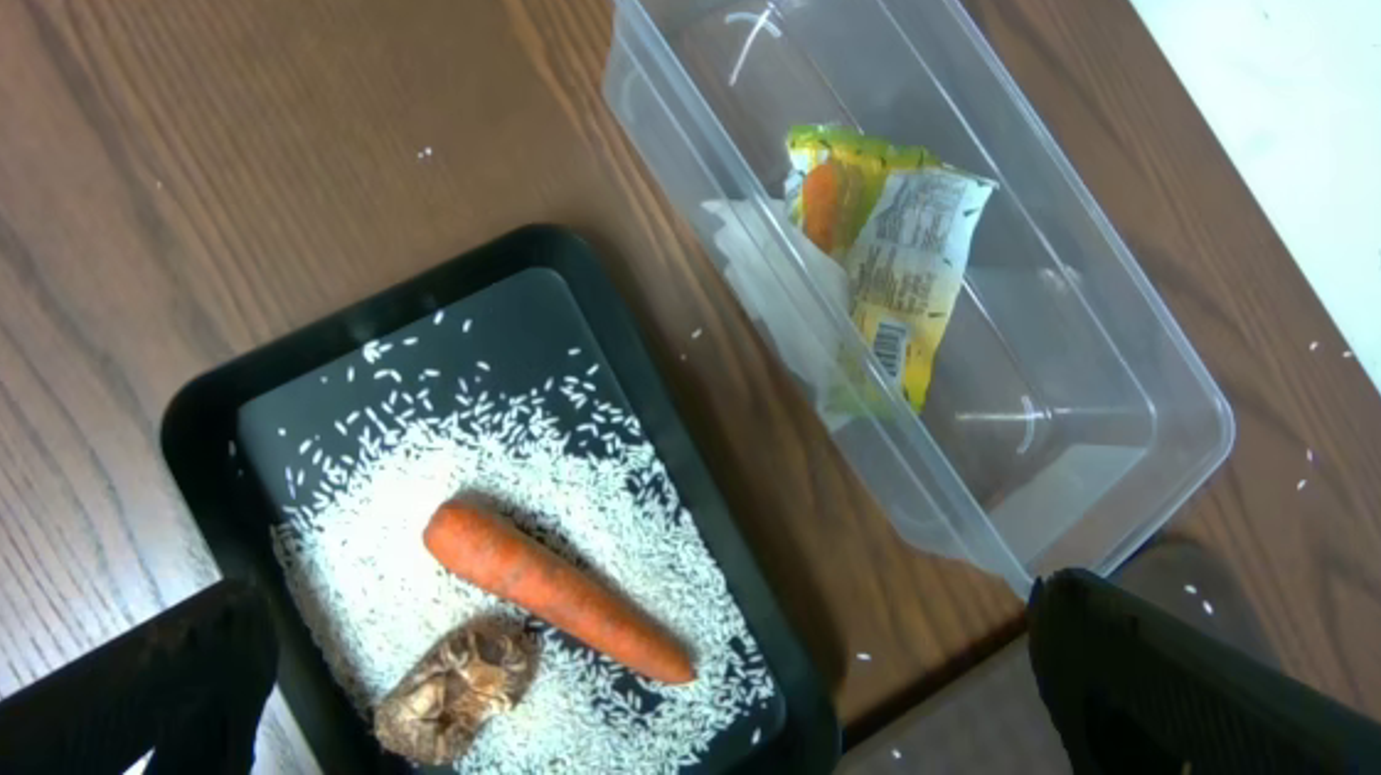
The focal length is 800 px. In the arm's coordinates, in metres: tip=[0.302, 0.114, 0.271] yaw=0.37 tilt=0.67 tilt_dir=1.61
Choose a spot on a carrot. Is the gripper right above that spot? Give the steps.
Carrot: pixel (478, 544)
Spot straight below the gripper: (500, 508)
Error right in the picture ≈ -0.010 m
Error up in the picture ≈ -0.013 m
Picture right, in the arm's axes = (cos(yaw), sin(yaw)) = (cos(0.37), sin(0.37)) = (0.932, 0.362)
Picture up, in the arm's axes = (-sin(yaw), cos(yaw)) = (-0.362, 0.932)
Move = error right · picture right + error up · picture up = -0.010 · (0.932, 0.362) + (-0.013) · (-0.362, 0.932) = (-0.005, -0.016) m
Goal = tip + move = (0.302, 0.114) + (-0.005, -0.016) = (0.297, 0.098) m
Distance to move = √((-0.005)² + (-0.016)²) = 0.017 m
Lined up (within 0.02 m)? 0.017 < 0.02, so yes
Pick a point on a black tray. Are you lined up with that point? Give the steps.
Black tray: pixel (242, 397)
Spot straight below the gripper: (500, 508)
Error right in the picture ≈ -0.110 m
Error up in the picture ≈ 0.047 m
Picture right, in the arm's axes = (cos(yaw), sin(yaw)) = (cos(0.37), sin(0.37)) = (0.932, 0.362)
Picture up, in the arm's axes = (-sin(yaw), cos(yaw)) = (-0.362, 0.932)
Move = error right · picture right + error up · picture up = -0.110 · (0.932, 0.362) + 0.047 · (-0.362, 0.932) = (-0.120, 0.004) m
Goal = tip + move = (0.302, 0.114) + (-0.120, 0.004) = (0.182, 0.118) m
Distance to move = √((-0.120)² + 0.004²) = 0.120 m
Lined up (within 0.02 m)? 0.120 ≥ 0.02, so no
